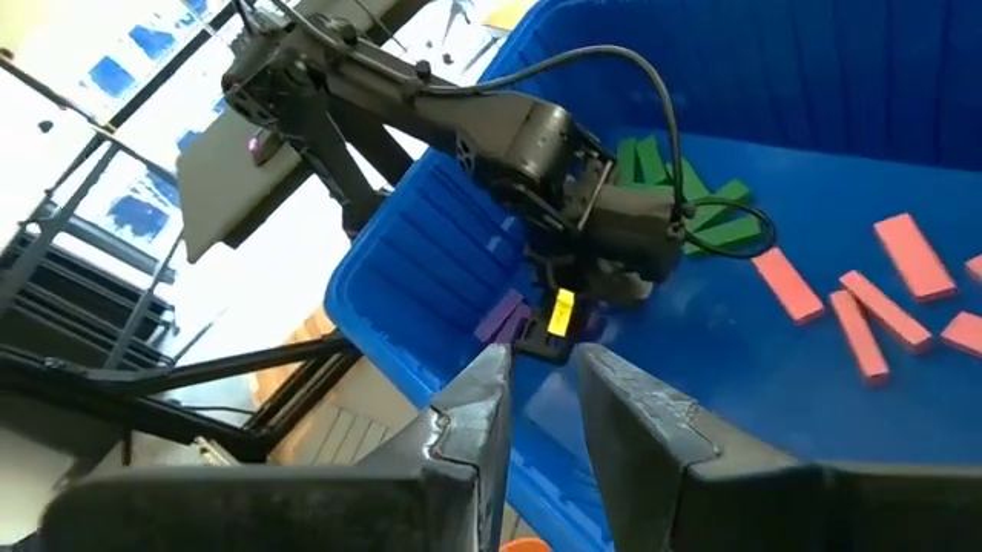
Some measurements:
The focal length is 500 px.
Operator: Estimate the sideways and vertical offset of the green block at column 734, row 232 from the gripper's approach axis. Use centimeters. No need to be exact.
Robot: right by 22; down by 8
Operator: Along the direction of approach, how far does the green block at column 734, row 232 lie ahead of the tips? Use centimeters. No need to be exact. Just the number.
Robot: 38
